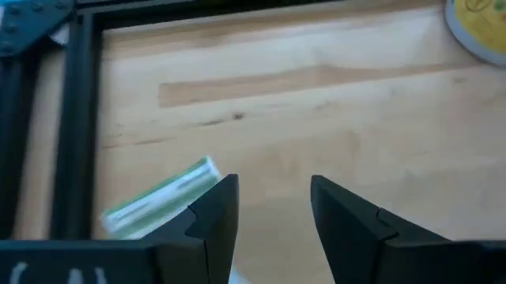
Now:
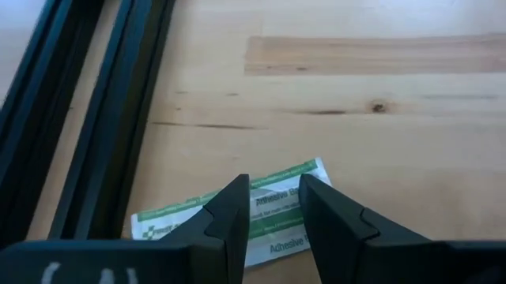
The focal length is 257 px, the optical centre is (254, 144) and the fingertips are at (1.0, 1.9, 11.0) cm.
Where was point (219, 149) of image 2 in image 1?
[150, 156]
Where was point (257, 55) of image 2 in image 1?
[165, 95]
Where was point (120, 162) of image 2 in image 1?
[84, 176]
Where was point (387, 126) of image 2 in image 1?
[243, 126]
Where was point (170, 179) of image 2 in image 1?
[122, 181]
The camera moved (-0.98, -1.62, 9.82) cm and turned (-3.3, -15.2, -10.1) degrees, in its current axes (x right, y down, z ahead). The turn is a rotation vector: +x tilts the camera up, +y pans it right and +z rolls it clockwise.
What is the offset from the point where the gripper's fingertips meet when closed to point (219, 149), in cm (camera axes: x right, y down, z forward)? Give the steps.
Same point in image 1: (150, 156)
Lens distortion: small
Without the rotation = (150, 156) rotated by (3.3, 15.2, 10.1) degrees = (224, 129)
Parallax in y = 129 - 149 = -20 px
Pixels from centre = 129 - 144 = -15 px
Depth = (focal length · move down - pixels from centre · move ahead) / parallax = (257 · (-1.62) - (-15) · 9.82) / (-20) = (-416.34 - (-147.3)) / (-20) = -269.04 / (-20) = 13.5 cm
Right of the camera = (x - centre x) · depth / focal length = (219 - 254) · 13.5 / 257 = -1.8 cm
Down from the camera = (y - centre y) · depth / focal length = (149 - 144) · 13.5 / 257 = 0.3 cm
Offset = (right, down, depth) - fingertips = (-1.8, 0.3, 13.5) - (1.0, 1.9, 11.0) = (-2.8, -1.6, 2.5) cm
Is that point where the fingertips would close? no
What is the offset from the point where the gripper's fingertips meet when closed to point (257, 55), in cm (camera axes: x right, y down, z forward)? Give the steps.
Same point in image 1: (165, 95)
Lens distortion: small
Without the rotation = (165, 95) rotated by (3.3, 15.2, 10.1) degrees = (246, 74)
Parallax in y = 74 - 55 = 19 px
Pixels from centre = 74 - 144 = -70 px
Depth = (focal length · move down - pixels from centre · move ahead) / parallax = (257 · (-1.62) - (-70) · 9.82) / 19 = (-416.34 - (-687.4)) / 19 = 271.06 / 19 = 14.3 cm
Right of the camera = (x - centre x) · depth / focal length = (257 - 254) · 14.3 / 257 = 0.2 cm
Down from the camera = (y - centre y) · depth / focal length = (55 - 144) · 14.3 / 257 = -5.0 cm
Offset = (right, down, depth) - fingertips = (0.2, -5.0, 14.3) - (1.0, 1.9, 11.0) = (-0.8, -6.9, 3.3) cm
Is that point where the fingertips would close? no
